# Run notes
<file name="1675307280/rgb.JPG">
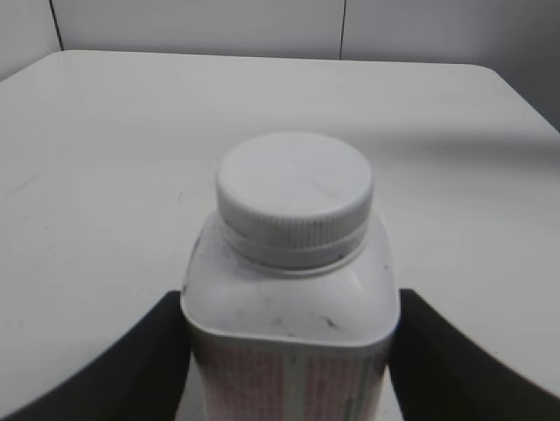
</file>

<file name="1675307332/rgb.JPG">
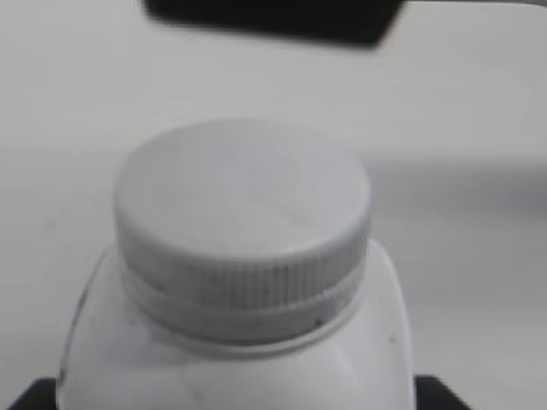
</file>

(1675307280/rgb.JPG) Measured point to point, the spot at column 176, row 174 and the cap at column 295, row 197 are 26.0 cm apart.
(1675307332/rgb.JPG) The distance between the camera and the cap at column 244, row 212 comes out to 9.5 cm.
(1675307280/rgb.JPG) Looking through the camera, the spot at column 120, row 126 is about 41.1 cm away.
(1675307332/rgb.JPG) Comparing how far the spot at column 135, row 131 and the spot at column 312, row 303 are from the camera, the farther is the spot at column 135, row 131.
